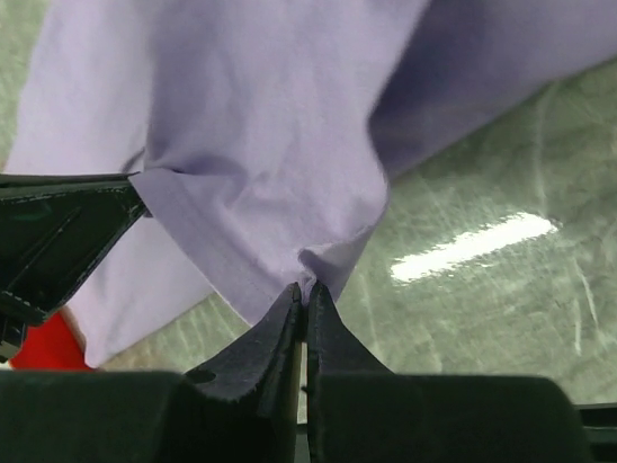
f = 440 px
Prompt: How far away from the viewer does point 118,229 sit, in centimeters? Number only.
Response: 23.1

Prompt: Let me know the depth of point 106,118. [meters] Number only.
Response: 0.327

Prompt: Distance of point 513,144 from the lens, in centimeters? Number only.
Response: 15.8

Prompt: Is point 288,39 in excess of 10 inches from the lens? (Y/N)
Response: N

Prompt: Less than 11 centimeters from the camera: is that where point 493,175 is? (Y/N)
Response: N

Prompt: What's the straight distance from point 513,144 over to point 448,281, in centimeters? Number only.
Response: 6.7

